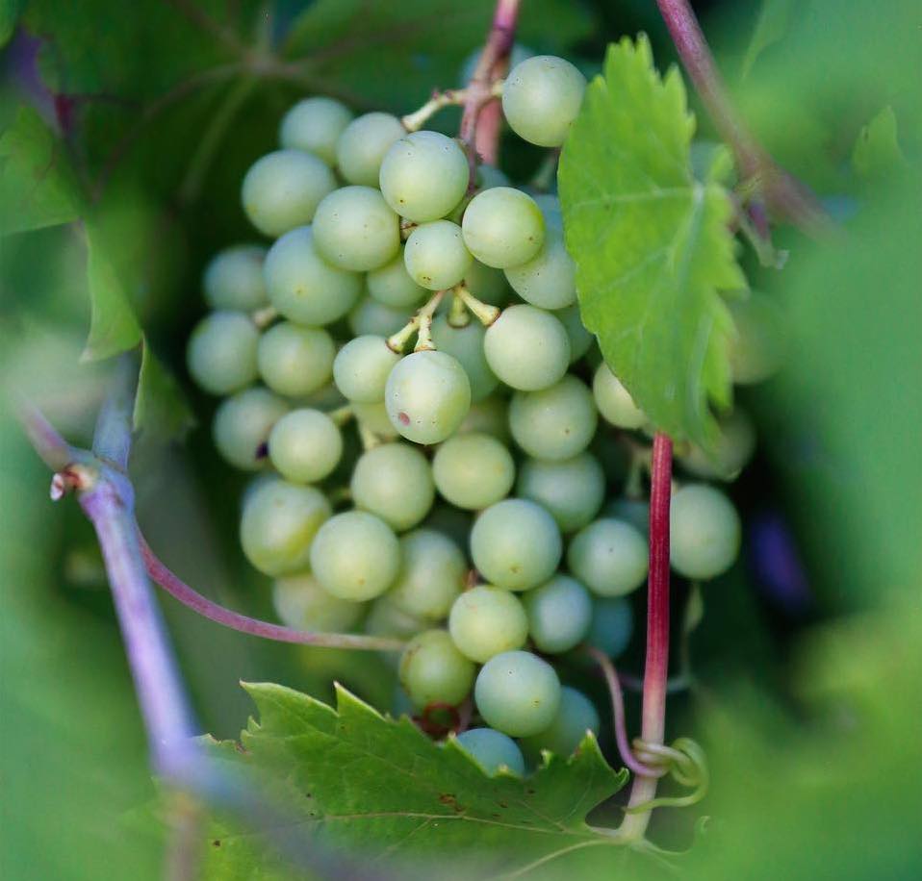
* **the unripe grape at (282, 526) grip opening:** 1.6 centimeters
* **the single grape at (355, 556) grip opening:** 1.4 centimeters
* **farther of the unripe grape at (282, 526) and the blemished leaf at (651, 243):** the unripe grape
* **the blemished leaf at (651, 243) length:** 5.5 centimeters
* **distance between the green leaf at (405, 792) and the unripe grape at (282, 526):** 5.5 centimeters
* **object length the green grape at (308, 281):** 1.6 centimeters
